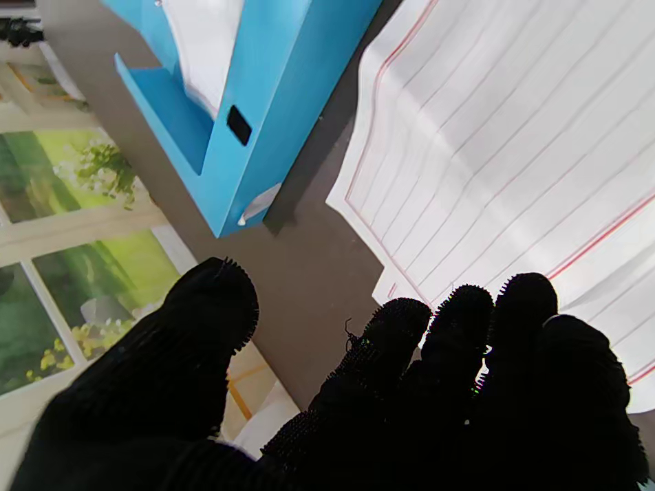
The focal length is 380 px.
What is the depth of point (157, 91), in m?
0.406
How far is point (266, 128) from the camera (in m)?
0.281
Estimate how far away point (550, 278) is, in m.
0.221
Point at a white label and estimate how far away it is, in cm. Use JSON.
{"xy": [258, 204], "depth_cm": 38.4}
